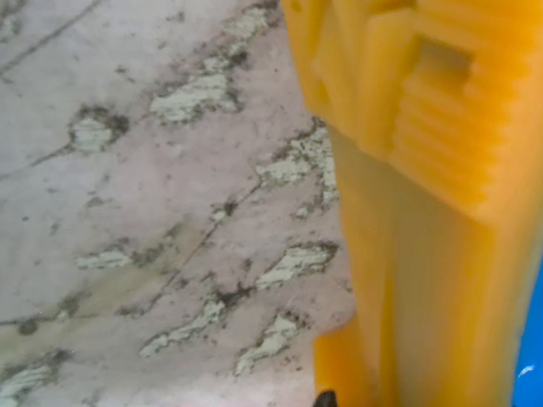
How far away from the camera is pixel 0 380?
0.12m

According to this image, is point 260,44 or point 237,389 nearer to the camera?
point 260,44

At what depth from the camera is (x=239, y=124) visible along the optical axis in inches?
4.41

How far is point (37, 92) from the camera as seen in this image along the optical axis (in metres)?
0.11

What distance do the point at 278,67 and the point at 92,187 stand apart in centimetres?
4.5

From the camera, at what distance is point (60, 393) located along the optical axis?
12.4 centimetres

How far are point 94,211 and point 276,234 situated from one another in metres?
0.04

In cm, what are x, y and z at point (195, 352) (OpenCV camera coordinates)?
(-1.5, 3.2, 12.5)

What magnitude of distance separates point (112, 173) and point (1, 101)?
0.074ft

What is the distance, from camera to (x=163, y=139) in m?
0.11

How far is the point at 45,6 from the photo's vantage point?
0.340 feet

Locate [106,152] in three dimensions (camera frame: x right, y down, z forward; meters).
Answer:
(-0.032, -0.011, 0.111)

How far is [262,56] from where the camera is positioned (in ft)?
0.36

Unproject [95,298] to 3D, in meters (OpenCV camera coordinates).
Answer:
(-0.035, 0.018, 0.119)

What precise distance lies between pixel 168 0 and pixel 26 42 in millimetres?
26

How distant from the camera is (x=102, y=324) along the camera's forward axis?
121 mm

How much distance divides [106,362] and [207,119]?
5.6 centimetres

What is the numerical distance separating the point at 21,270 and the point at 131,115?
0.04 m

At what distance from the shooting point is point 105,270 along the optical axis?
4.65 inches
